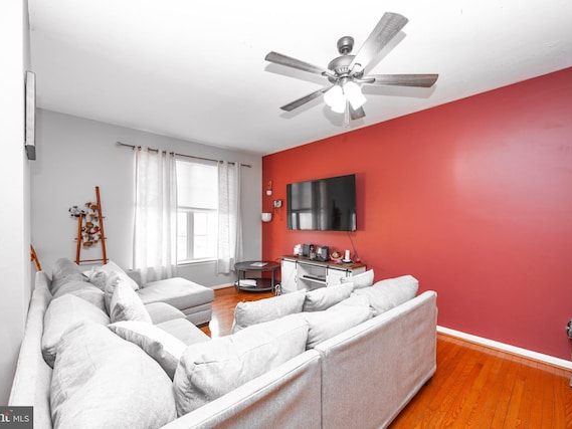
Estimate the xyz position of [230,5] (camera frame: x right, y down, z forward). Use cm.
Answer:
(-34, -129, 168)

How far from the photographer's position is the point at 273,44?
6.84 feet

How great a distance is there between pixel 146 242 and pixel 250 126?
228 centimetres

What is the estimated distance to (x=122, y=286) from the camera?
1783 millimetres

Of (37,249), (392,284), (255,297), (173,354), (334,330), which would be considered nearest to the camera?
(173,354)

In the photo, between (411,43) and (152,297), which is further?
(152,297)

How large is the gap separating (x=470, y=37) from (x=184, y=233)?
168 inches

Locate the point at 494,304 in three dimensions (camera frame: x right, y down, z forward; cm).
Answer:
(208, 91, 274)

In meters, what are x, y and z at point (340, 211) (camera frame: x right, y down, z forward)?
(0.78, -0.04, 3.95)

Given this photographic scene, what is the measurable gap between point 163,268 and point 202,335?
2.47m

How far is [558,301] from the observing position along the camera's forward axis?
239cm

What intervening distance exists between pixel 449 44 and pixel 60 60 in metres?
3.15

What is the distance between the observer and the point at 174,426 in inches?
29.0

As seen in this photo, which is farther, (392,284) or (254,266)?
(254,266)

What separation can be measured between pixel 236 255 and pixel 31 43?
3760 mm

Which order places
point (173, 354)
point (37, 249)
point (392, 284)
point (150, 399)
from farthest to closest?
point (37, 249) → point (392, 284) → point (173, 354) → point (150, 399)

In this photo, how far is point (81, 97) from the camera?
3003mm

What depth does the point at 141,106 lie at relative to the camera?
127 inches

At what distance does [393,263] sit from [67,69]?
13.1 ft

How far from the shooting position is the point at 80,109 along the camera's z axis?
330 cm

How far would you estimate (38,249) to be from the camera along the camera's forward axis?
3.29 meters

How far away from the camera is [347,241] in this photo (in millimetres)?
4084
